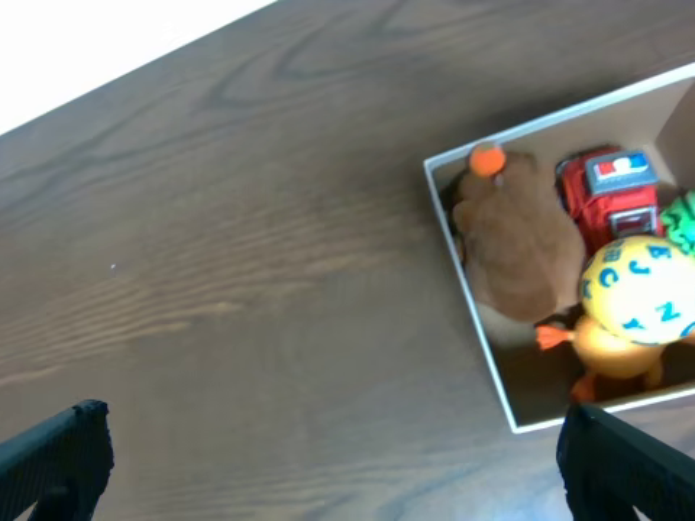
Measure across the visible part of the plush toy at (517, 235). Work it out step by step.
True size ~ 11.7 cm
Endpoints: (492, 148), (542, 317)
Size in pixels = sqrt((542 - 492)**2 + (317 - 148)**2) = 176 px
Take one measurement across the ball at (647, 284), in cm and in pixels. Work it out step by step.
True size ~ 6.0 cm
Endpoints: (621, 336), (669, 241)
Size in pixels = sqrt((669 - 621)**2 + (336 - 241)**2) = 106 px
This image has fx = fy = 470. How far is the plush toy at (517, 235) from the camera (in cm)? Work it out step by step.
Depth = focal length * true size / size in pixels = 470 * 11.7 / 176 = 31.2 cm
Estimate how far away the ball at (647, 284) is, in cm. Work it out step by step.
Depth = focal length * true size / size in pixels = 470 * 6.0 / 106 = 26.6 cm
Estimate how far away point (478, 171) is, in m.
0.319
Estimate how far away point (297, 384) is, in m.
0.417
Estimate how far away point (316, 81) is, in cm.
50.1
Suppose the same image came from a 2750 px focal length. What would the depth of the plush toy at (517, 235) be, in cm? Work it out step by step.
Depth = focal length * true size / size in pixels = 2750 * 11.7 / 176 = 182.8 cm
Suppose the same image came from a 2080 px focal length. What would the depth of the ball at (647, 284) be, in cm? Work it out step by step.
Depth = focal length * true size / size in pixels = 2080 * 6.0 / 106 = 117.7 cm
